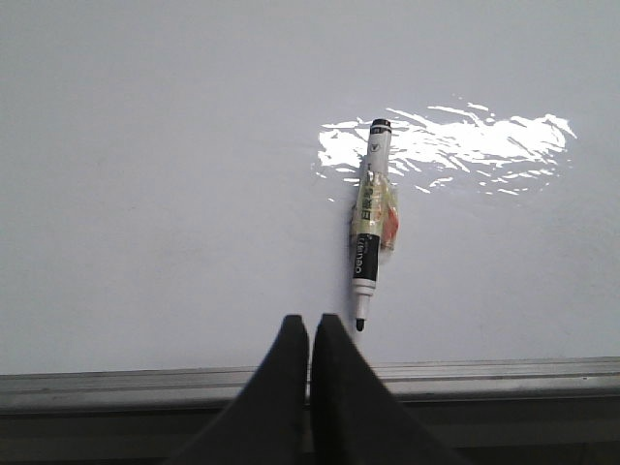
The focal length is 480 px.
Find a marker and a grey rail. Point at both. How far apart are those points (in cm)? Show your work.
Marker: at (368, 228), depth ≈ 29.7 cm
Grey rail: at (484, 383), depth ≈ 28.9 cm
Difference in the image plane ≈ 11.5 cm
Depth difference = 29.7 − 28.9 = 0.8 cm
Total distance = √(difference in the image plane² + depth difference²) = √(11.5² + 0.8²) = 11.5 cm
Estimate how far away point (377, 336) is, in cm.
29.9
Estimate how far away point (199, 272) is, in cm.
30.6
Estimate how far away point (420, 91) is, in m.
0.361
